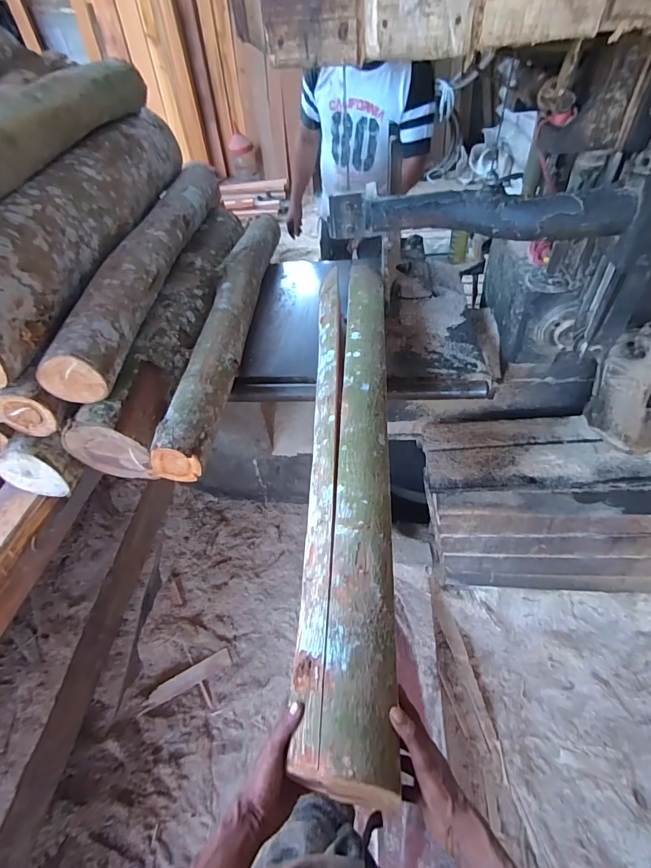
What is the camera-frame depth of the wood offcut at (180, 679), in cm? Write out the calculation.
Edges: (137, 714), (231, 661)
Physical span across the line of sight ≈ 35.2 cm
Span in the image = √((231 − 137)² + (714 − 661)²) = 108 px
Focal length ≈ 410 px
Distance from the camera = focal length × physical span ÷ span in the image = 410 × 35.2 ÷ 108 = 133.6 cm
